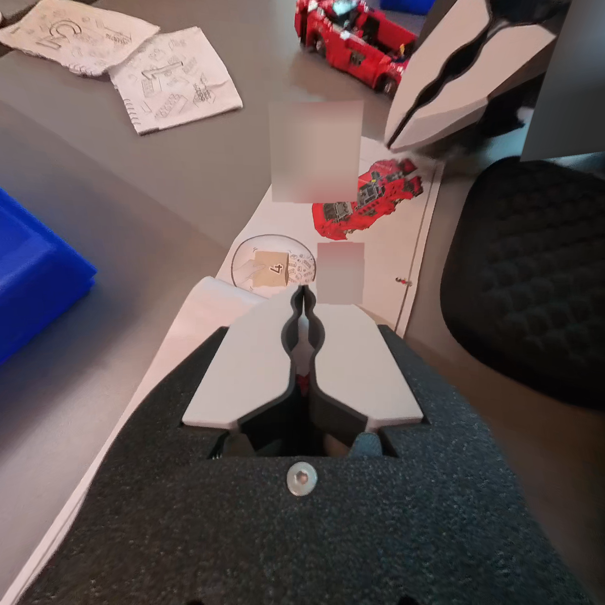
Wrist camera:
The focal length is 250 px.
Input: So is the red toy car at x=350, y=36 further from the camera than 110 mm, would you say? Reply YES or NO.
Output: YES
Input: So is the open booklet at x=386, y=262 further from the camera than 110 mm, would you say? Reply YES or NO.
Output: YES
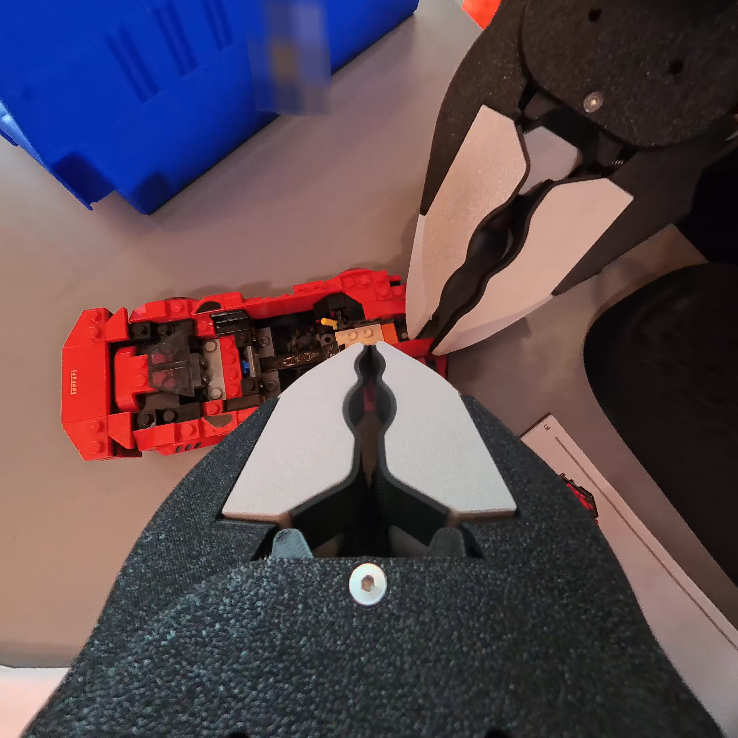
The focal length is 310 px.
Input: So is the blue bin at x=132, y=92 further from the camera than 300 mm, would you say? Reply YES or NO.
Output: NO
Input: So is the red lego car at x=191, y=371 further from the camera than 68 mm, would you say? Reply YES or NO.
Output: YES
